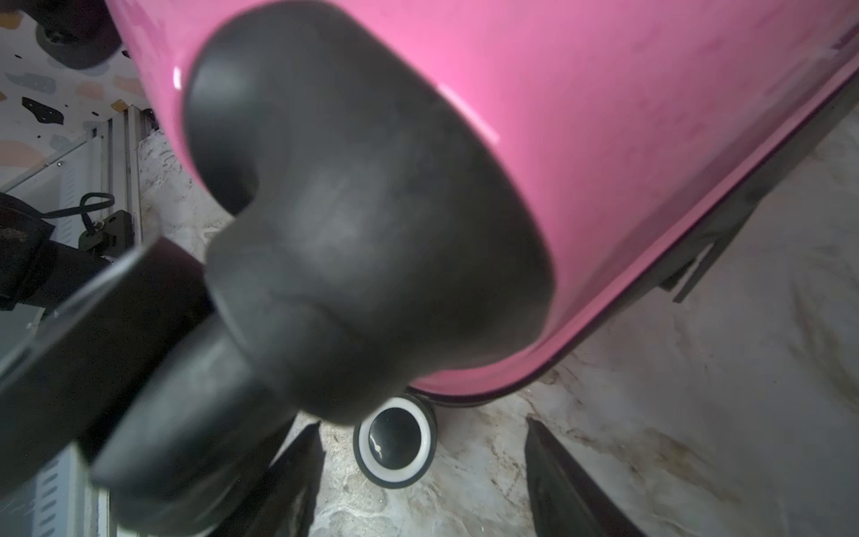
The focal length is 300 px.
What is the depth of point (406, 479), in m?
0.19
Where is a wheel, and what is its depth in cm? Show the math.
Pixel: (395, 437)
Opposite edges: (362, 472), (433, 415)
Size in pixels = √((433 − 362)² + (472 − 415)²) = 91 px
Actual size ≈ 5.5 cm
Distance from the camera = focal length × actual size / size in pixels = 300 × 5.5 / 91 = 18.1 cm
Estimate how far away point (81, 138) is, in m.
0.49
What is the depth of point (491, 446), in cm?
22.2
